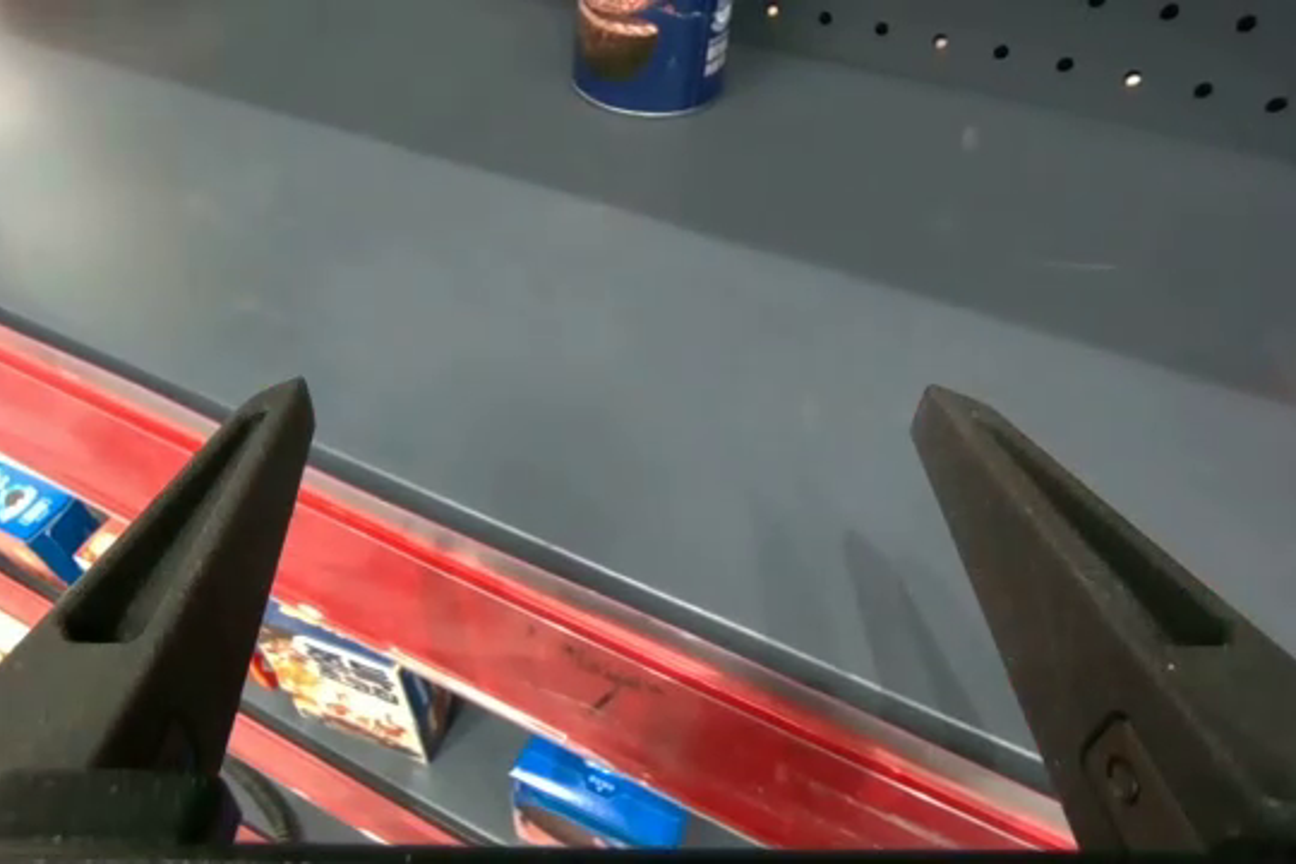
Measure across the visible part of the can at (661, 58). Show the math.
Real size ≈ 6.1 cm
Endpoints: (574, 58), (726, 58)
Size in the image = 726 - 574 = 152 px
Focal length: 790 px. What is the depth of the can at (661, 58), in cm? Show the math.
Depth = focal length · real size / size in the image = 790 · 6.1 / 152 = 31.7 cm
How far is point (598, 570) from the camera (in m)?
0.195
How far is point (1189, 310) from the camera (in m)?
0.250
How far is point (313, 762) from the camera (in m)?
0.528
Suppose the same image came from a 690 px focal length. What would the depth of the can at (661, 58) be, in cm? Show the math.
Depth = focal length · real size / size in the image = 690 · 6.1 / 152 = 27.7 cm
